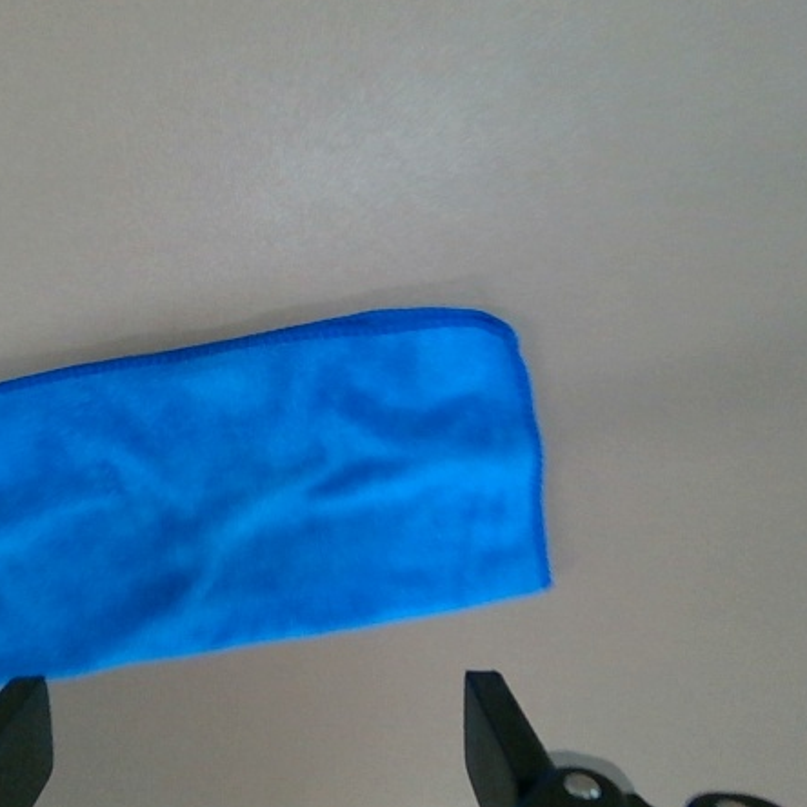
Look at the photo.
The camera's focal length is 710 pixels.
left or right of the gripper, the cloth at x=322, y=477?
Right.
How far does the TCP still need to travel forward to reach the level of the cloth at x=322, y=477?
0.161 m.
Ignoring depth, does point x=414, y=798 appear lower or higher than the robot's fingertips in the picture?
Lower.
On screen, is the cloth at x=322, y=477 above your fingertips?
Yes.
